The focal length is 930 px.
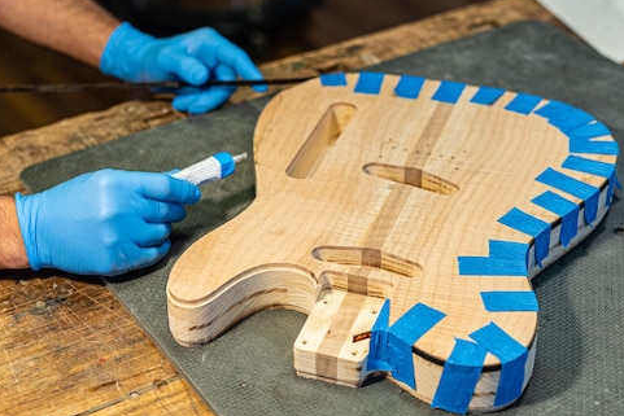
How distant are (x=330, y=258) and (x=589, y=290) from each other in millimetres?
296

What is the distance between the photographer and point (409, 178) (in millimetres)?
1145

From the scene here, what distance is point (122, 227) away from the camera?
41.0 inches

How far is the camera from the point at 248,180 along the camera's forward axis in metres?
1.24

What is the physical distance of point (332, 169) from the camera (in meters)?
1.14

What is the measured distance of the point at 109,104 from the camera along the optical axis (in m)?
2.71

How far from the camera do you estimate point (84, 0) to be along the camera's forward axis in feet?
5.17

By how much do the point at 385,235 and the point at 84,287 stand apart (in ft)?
1.18

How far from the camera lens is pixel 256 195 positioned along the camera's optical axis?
116cm

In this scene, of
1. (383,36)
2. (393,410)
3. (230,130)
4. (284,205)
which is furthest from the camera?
(383,36)

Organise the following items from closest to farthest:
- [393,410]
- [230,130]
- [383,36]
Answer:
[393,410] < [230,130] < [383,36]

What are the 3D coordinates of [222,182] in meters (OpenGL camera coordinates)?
(-0.12, 0.03, -1.24)

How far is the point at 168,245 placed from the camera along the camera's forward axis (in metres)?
1.11

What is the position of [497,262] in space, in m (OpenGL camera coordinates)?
(0.20, -0.06, -0.97)

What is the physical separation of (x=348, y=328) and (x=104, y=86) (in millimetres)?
622

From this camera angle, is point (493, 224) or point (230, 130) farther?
point (230, 130)

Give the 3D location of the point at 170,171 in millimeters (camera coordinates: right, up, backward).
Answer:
(-179, 46, -1181)

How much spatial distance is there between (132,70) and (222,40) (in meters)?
0.16

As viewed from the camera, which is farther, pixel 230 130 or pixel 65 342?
pixel 230 130

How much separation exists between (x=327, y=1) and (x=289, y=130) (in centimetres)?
215

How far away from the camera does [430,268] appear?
0.97 m

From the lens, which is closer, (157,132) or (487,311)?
(487,311)

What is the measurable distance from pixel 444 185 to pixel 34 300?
495 millimetres
